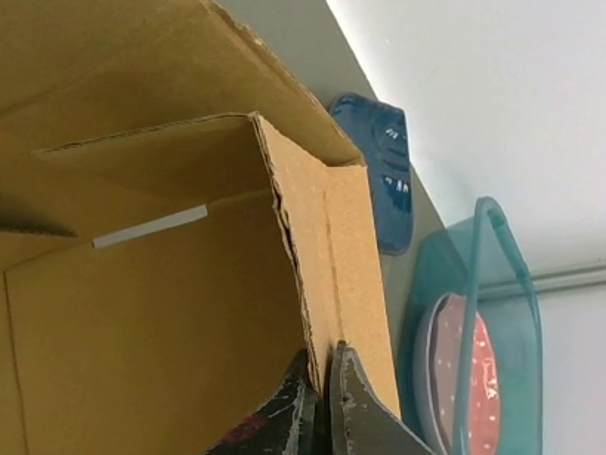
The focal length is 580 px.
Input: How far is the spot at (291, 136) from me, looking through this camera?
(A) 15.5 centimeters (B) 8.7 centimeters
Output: (A) 15.5 centimeters
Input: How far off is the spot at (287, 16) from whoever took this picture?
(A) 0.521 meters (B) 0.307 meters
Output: (A) 0.521 meters
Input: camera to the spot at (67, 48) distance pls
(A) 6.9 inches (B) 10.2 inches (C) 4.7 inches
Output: (C) 4.7 inches
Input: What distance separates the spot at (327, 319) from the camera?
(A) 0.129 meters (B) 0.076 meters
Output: (A) 0.129 meters
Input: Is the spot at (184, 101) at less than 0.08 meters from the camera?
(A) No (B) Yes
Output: (A) No
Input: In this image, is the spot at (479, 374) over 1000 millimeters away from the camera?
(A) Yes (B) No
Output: (B) No
